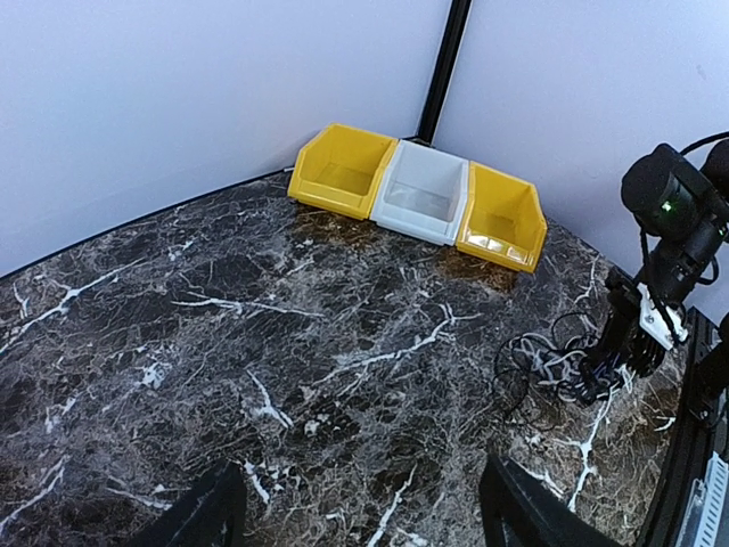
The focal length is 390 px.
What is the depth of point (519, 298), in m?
0.501
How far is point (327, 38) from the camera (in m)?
0.558
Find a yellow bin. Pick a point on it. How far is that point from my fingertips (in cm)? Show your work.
Where the fingertips would meet: pixel (364, 482), depth ≈ 9.2 cm
Yellow bin: pixel (343, 164), depth ≈ 66.8 cm
Forward = object depth - fingertip depth = 66.8 - 9.2 = 57.6 cm
Right of the fingertips ≈ -2.3 cm
Down from the fingertips ≈ -24.8 cm
Straight-line distance = √(forward² + right² + down²) = √(57.6² + (-2.3)² + (-24.8)²) = 62.8 cm
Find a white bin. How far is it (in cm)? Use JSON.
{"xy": [422, 198], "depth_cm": 63.7}
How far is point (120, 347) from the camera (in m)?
0.344
